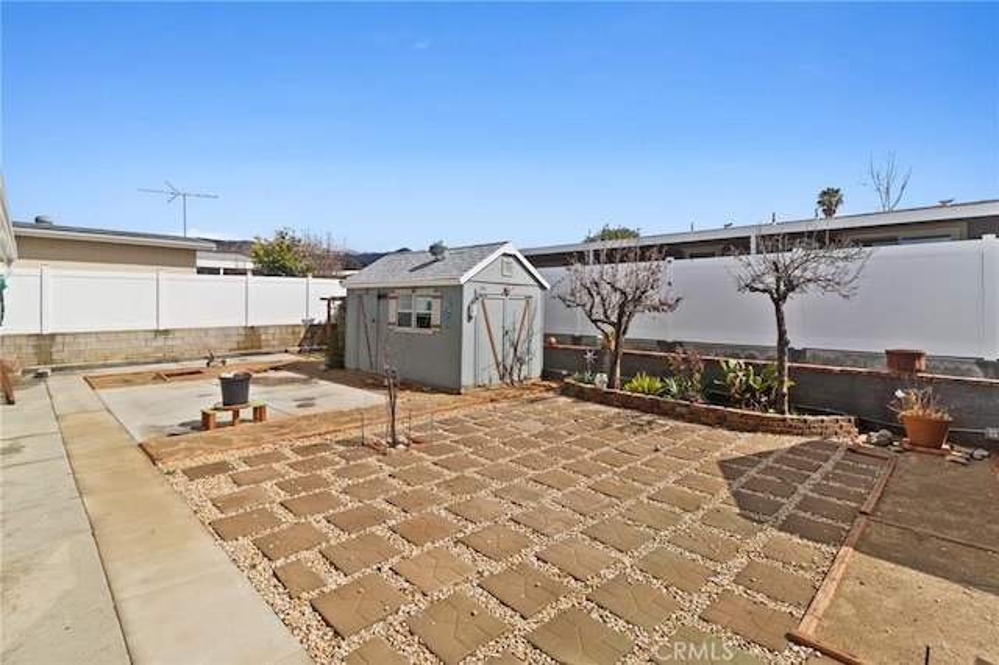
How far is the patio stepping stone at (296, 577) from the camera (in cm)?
303.3
